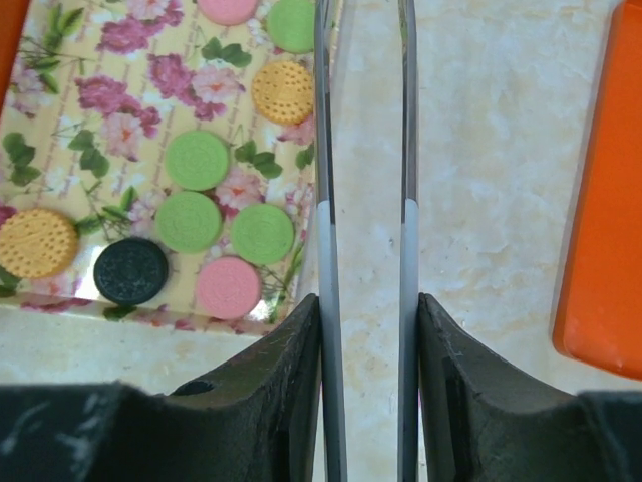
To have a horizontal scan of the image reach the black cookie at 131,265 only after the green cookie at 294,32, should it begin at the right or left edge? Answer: right
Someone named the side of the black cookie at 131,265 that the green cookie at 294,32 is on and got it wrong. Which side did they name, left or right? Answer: left
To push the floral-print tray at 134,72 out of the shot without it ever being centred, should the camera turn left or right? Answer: right
